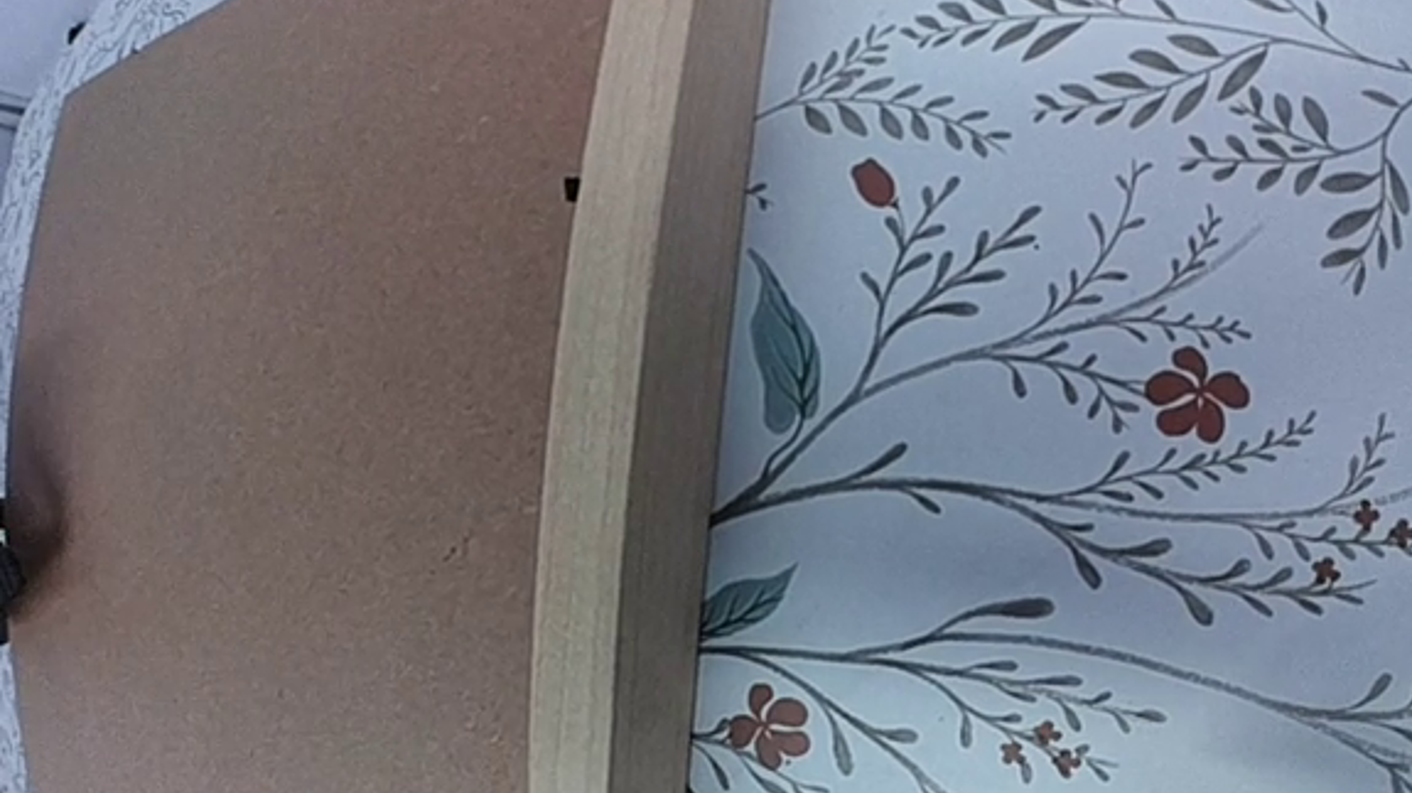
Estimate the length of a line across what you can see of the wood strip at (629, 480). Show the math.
Actual span ≈ 2.9 cm
Edge pixels: (545, 472), (711, 488)
Apparent span = √((711 − 545)² + (488 − 472)²) = 167 px
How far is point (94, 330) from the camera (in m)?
0.243
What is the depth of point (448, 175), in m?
0.170
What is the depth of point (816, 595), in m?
0.141
